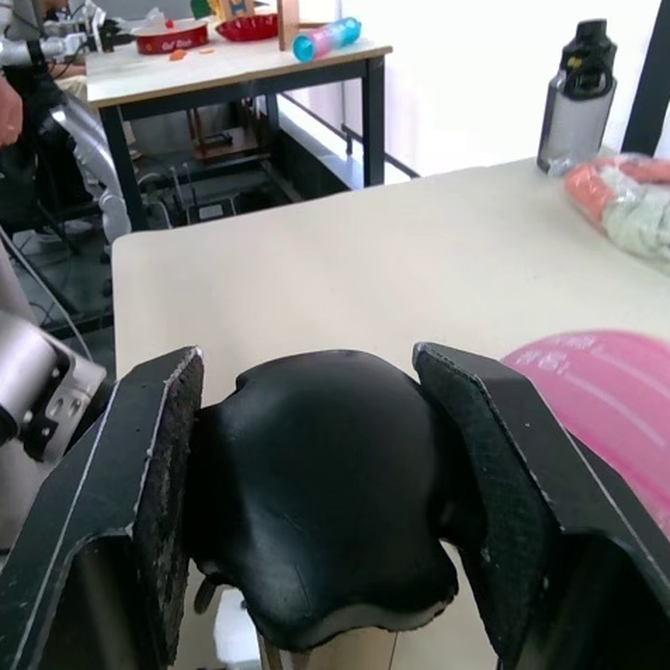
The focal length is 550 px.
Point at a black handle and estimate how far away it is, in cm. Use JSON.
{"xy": [319, 489], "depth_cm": 7.0}
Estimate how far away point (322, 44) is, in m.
1.510
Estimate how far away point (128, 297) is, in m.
0.729
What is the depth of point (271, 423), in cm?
7.7
